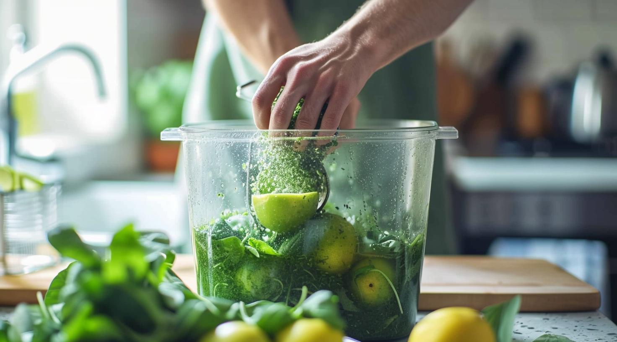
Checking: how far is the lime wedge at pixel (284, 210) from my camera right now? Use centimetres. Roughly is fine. Roughly 77 centimetres.
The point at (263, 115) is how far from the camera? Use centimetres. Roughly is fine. The point at (263, 115) sits about 81 centimetres away.
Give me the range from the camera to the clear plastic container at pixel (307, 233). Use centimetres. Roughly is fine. 78 centimetres or so.
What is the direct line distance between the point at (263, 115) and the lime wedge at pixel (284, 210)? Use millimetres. Estimated: 98 millimetres.
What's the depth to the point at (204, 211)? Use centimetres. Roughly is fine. Somewhere near 83 centimetres.
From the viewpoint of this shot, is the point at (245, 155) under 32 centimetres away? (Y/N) N
